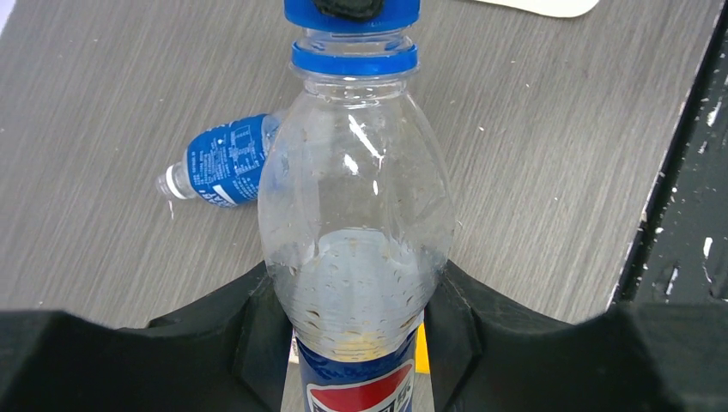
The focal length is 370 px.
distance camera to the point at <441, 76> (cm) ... 31.2
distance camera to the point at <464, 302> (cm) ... 8.5
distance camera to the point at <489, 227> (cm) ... 28.6
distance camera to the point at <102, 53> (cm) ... 40.6
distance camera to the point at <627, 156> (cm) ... 27.1
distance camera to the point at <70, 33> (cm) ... 42.1
